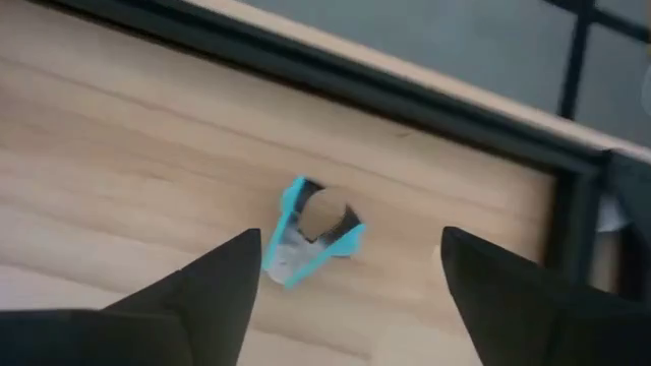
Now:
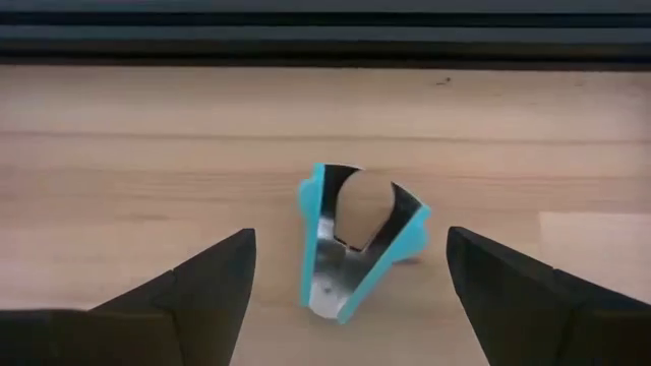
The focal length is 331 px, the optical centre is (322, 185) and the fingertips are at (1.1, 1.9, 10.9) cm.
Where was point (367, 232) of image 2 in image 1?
[320, 230]
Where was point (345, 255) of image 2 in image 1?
[301, 243]
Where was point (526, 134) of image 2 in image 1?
[444, 189]
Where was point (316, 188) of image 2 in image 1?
[294, 194]
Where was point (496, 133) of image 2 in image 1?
[425, 183]
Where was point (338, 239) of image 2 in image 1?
[299, 230]
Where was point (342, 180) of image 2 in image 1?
[313, 192]
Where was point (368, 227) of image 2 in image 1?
[322, 227]
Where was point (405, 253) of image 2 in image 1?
[340, 252]
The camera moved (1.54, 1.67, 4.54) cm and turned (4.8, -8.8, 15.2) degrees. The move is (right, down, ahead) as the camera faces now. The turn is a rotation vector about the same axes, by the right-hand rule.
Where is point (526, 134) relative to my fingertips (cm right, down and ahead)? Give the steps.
Same point in image 1: (444, 189)
Lens distortion: small
Corrected for the turn = (444, 189) rotated by (-4.8, 8.8, -15.2) degrees = (505, 176)
Disparity in y = 176 - 134 = 42 px
Pixels from centre = 176 - 185 = -9 px
Depth = (focal length * move down - pixels from centre * move ahead) / disparity = (331 * 1.67 - (-9) * 4.54) / 42 = (552.77 - (-40.86)) / 42 = 593.63 / 42 = 14.1 cm
Right of the camera = (x - centre x) * depth / focal length = (526 - 322) * 14.1 / 331 = 8.7 cm
Down from the camera = (y - centre y) * depth / focal length = (134 - 185) * 14.1 / 331 = -2.2 cm
From the fingertips = (right, down, depth) - fingertips = (8.7, -2.2, 14.1) - (1.1, 1.9, 10.9) = (7.6, -4.1, 3.2) cm
Between the fingers? no
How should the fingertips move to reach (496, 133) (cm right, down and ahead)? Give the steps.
Same point in image 1: (425, 183)
Lens distortion: small
Corrected for the turn = (425, 183) rotated by (-4.8, 8.8, -15.2) degrees = (483, 176)
Disparity in y = 176 - 133 = 43 px
Pixels from centre = 176 - 185 = -9 px
Depth = (focal length * move down - pixels from centre * move ahead) / disparity = (331 * 1.67 - (-9) * 4.54) / 43 = (552.77 - (-40.86)) / 43 = 593.63 / 43 = 13.8 cm
Right of the camera = (x - centre x) * depth / focal length = (496 - 322) * 13.8 / 331 = 7.3 cm
Down from the camera = (y - centre y) * depth / focal length = (133 - 185) * 13.8 / 331 = -2.2 cm
From the fingertips = (right, down, depth) - fingertips = (7.3, -2.2, 13.8) - (1.1, 1.9, 10.9) = (6.2, -4.1, 2.9) cm
Between the fingers? no
